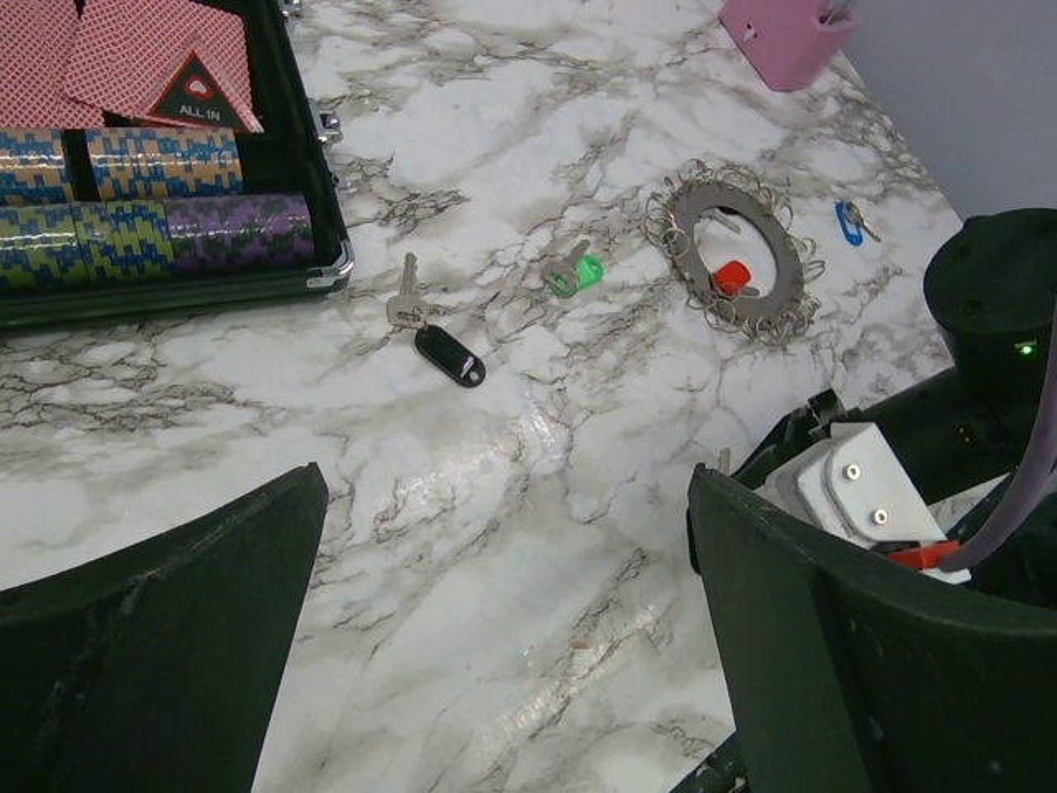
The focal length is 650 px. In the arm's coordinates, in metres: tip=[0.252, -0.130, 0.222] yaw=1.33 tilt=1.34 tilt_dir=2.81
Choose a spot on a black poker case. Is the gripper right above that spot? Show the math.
Black poker case: at (284, 157)
Where the gripper would land: (367, 609)
Error right in the picture ≈ -0.079 m
Error up in the picture ≈ 0.234 m
Picture right, in the arm's axes = (cos(yaw), sin(yaw)) = (cos(1.33), sin(1.33)) = (0.238, 0.971)
Picture up, in the arm's axes = (-sin(yaw), cos(yaw)) = (-0.971, 0.238)
Move = error right × picture right + error up × picture up = -0.079 × (0.238, 0.971) + 0.234 × (-0.971, 0.238) = (-0.246, -0.021) m
Target = tip + move = (0.252, -0.130) + (-0.246, -0.021) = (0.006, -0.151) m
Distance to move = √((-0.246)² + (-0.021)²) = 0.247 m
Lined up (within 0.02 m)? 0.247 ≥ 0.02, so no
